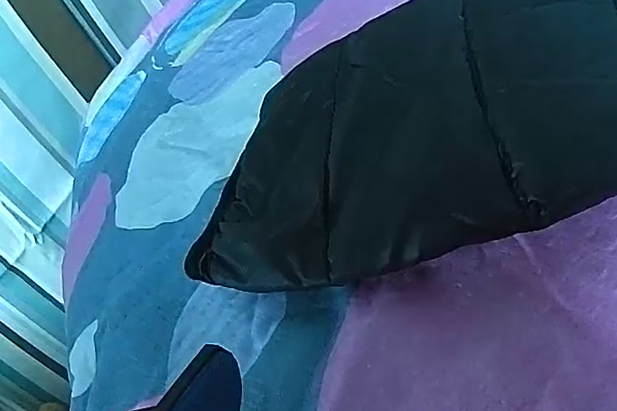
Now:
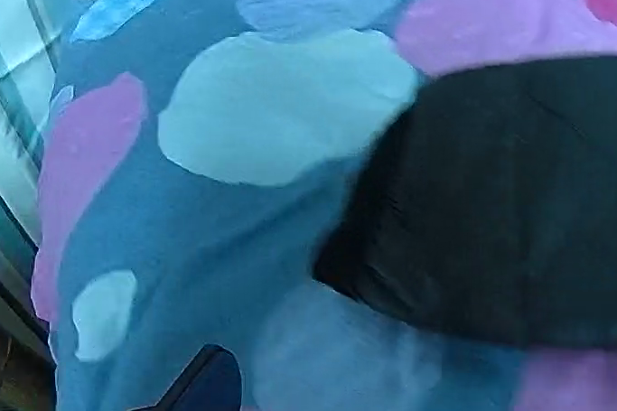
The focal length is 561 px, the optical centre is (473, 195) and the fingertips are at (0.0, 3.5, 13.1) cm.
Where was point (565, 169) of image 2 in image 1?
[369, 111]
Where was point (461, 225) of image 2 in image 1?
[283, 194]
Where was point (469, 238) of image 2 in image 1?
[288, 203]
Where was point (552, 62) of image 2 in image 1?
[374, 22]
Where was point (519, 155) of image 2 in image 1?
[332, 116]
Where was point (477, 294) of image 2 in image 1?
[292, 248]
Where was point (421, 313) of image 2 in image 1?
[254, 279]
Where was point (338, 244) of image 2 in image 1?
[200, 243]
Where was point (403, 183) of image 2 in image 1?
[245, 177]
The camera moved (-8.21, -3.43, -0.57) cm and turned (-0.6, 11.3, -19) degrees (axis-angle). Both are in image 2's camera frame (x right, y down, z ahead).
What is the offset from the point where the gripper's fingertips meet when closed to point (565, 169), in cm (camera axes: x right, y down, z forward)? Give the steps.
In image 1: (369, 111)
Lens distortion: small
With the camera's turn undone = (369, 111) rotated by (0.6, -11.3, 19) degrees = (287, 51)
Shift in x = 287 - 565 = -278 px
Pixels from centre = 287 - 473 = -186 px
Depth = (focal length * move right - pixels from centre * move ahead) / shift = (561 * (-8.21) - (-186) * (-0.57)) / (-278) = (-4605.81 - 106.02) / (-278) = -4711.83 / (-278) = 16.9 cm
Right of the camera = (x - centre x) * depth / focal length = (565 - 473) * 16.9 / 561 = 2.8 cm
Down from the camera = (y - centre y) * depth / focal length = (169 - 195) * 16.9 / 561 = -0.8 cm
From the fingertips = (right, down, depth) - fingertips = (2.8, -0.8, 16.9) - (0.0, 3.5, 13.1) = (2.8, -4.3, 3.8) cm
If I closed now, would that point be between the fingertips? no
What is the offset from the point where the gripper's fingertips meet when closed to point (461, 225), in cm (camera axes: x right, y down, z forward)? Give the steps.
In image 1: (283, 194)
Lens distortion: small
With the camera's turn undone = (283, 194) rotated by (0.6, -11.3, 19) degrees = (164, 101)
Shift in x = 164 - 461 = -297 px
Pixels from centre = 164 - 473 = -309 px
Depth = (focal length * move right - pixels from centre * move ahead) / shift = (561 * (-8.21) - (-309) * (-0.57)) / (-297) = (-4605.81 - 176.13) / (-297) = -4781.94 / (-297) = 16.1 cm
Right of the camera = (x - centre x) * depth / focal length = (461 - 473) * 16.1 / 561 = -0.3 cm
Down from the camera = (y - centre y) * depth / focal length = (225 - 195) * 16.1 / 561 = 0.9 cm
From the fingertips = (right, down, depth) - fingertips = (-0.3, 0.9, 16.1) - (0.0, 3.5, 13.1) = (-0.3, -2.6, 3.0) cm
If I closed now, would that point be between the fingertips? no
